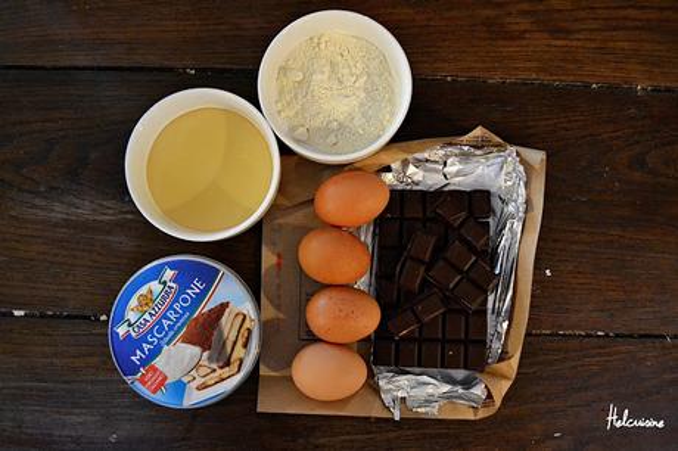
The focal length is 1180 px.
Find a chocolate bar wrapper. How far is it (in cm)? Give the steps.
Pixel: (503, 252)
Opposite edges: (435, 411), (479, 140)
Apparent size = sqrt((479 - 435)**2 + (411 - 140)**2) = 275 px
Physical size ~ 20.7 cm
Depth = focal length * physical size / apparent size = 1180 * 20.7 / 275 = 88.8 cm
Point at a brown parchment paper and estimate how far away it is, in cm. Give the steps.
Pixel: (295, 286)
Opposite edges: (263, 327), (540, 218)
Apparent size = sqrt((540 - 263)**2 + (327 - 218)**2) = 298 px
Physical size ~ 22.5 cm
Depth = focal length * physical size / apparent size = 1180 * 22.5 / 298 = 89.1 cm
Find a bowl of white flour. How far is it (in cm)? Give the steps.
Pixel: (335, 86)
Opposite edges: (276, 37), (392, 134)
Apparent size = sqrt((392 - 276)**2 + (134 - 37)**2) = 151 px
Physical size ~ 11.2 cm
Depth = focal length * physical size / apparent size = 1180 * 11.2 / 151 = 87.5 cm
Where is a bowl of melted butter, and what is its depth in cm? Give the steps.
Pixel: (202, 165)
Opposite edges: (127, 151), (279, 180)
Apparent size = sqrt((279 - 127)**2 + (180 - 151)**2) = 155 px
Physical size ~ 11.5 cm
Depth = focal length * physical size / apparent size = 1180 * 11.5 / 155 = 87.5 cm
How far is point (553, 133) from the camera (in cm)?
90.5
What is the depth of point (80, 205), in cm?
90.6
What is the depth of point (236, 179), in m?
0.878
